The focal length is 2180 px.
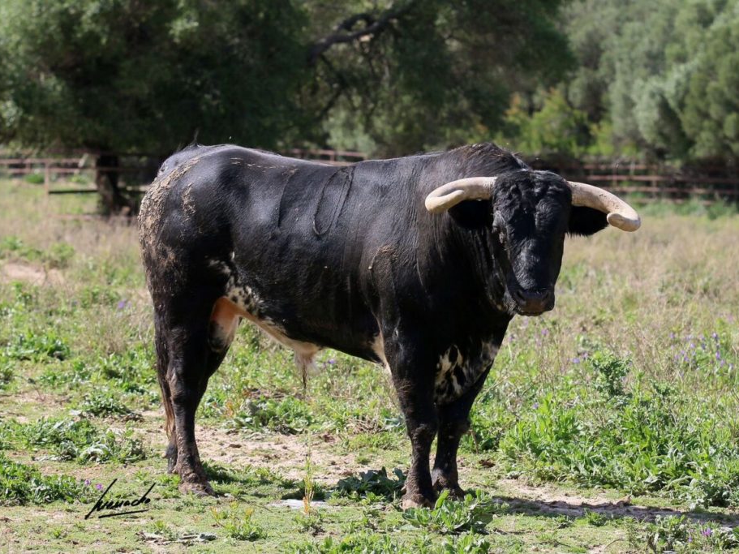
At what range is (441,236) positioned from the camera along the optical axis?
12.4 metres

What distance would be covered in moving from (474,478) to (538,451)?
0.48 m

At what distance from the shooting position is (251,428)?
53.3ft

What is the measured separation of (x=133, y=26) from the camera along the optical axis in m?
43.3

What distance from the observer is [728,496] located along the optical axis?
12857mm

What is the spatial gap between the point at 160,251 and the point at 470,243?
3053 mm

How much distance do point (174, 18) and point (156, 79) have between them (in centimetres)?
140

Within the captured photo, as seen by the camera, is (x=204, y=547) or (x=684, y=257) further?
(x=684, y=257)

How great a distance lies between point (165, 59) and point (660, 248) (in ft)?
47.9

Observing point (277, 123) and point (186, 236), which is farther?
point (277, 123)

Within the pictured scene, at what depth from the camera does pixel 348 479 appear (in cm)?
1335

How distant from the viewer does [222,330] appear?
14892 mm

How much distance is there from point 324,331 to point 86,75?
1216 inches

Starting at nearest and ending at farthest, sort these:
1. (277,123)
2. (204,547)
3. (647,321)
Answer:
(204,547), (647,321), (277,123)

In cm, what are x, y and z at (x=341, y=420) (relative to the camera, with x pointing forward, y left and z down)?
(1606, 20, 106)

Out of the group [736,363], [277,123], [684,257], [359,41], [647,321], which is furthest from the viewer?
[359,41]

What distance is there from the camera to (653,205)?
67.6 m

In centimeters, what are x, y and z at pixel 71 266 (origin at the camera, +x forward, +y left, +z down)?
(2824, 386, -14)

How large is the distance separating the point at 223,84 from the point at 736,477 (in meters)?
32.7

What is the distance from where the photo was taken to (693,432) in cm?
1400

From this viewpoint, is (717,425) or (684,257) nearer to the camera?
(717,425)

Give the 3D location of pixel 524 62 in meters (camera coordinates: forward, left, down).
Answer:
(54.59, -3.88, -5.39)

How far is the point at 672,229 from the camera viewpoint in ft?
146
